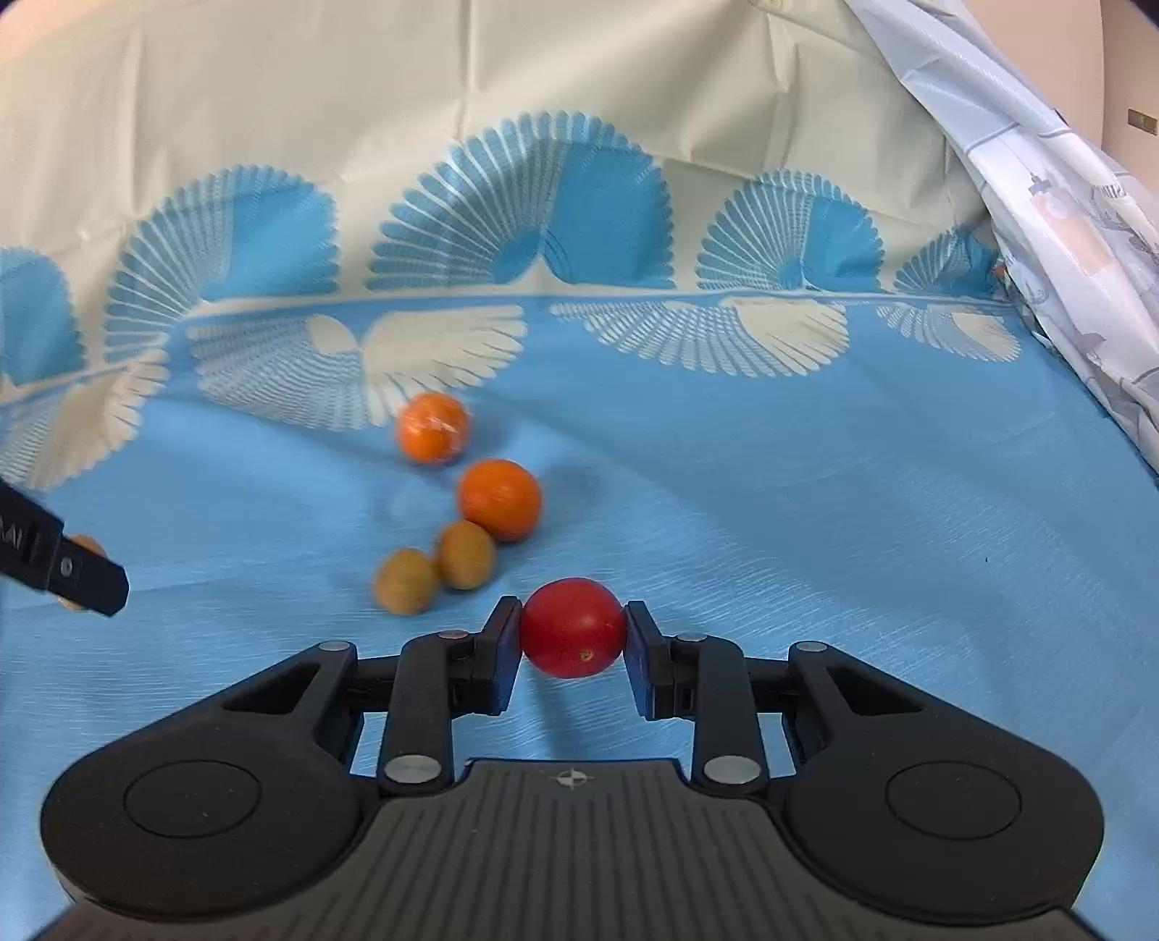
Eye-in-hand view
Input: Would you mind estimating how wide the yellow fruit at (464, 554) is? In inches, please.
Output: 0.9 inches.
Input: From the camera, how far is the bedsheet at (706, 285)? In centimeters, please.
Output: 46.9 centimeters.
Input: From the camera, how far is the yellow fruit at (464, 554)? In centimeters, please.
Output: 20.9 centimeters.
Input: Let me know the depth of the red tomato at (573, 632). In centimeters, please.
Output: 12.1 centimeters.
